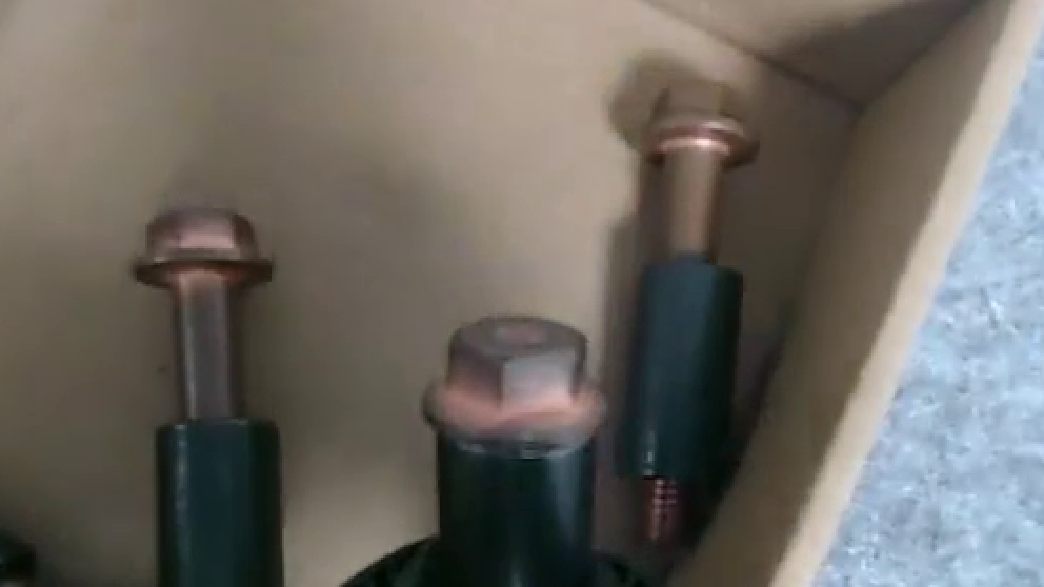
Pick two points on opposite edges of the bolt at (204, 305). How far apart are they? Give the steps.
True size ≈ 3.1 cm
Edges: (204, 211), (204, 417)
Apparent size = 417 − 211 = 206 px
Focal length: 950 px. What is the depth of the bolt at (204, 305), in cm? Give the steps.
Depth = focal length × true size / apparent size = 950 × 3.1 / 206 = 14.3 cm
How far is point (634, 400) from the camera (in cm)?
14.9
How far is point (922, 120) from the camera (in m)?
0.13
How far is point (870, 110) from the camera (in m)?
0.16
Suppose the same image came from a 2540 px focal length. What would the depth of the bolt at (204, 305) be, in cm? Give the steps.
Depth = focal length × true size / apparent size = 2540 × 3.1 / 206 = 38.2 cm
